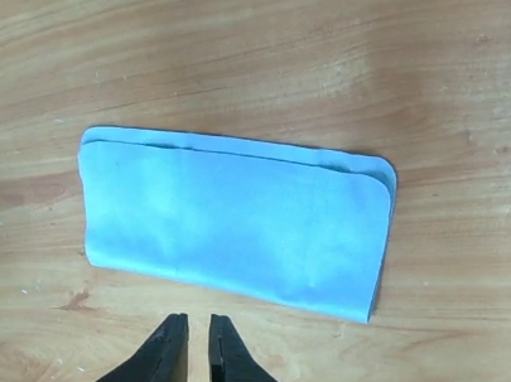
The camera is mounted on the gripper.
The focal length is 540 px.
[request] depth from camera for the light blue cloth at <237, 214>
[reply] The light blue cloth at <237, 214> appears at a camera distance of 23.2 centimeters.
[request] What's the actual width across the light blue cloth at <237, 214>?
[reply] The breadth of the light blue cloth at <237, 214> is about 6.8 centimeters.
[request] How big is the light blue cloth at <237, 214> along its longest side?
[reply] The maximum extent of the light blue cloth at <237, 214> is roughly 14.0 centimeters.
